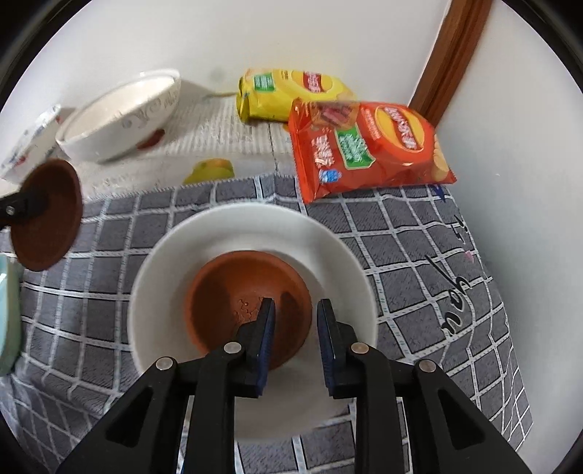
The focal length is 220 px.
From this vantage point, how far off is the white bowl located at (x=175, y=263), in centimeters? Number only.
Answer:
11.0
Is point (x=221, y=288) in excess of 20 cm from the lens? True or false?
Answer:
False
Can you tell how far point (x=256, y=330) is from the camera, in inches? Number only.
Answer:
3.5
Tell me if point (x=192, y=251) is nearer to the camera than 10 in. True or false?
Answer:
True
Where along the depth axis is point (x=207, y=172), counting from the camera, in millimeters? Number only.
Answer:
197
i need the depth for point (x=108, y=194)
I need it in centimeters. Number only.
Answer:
17.2
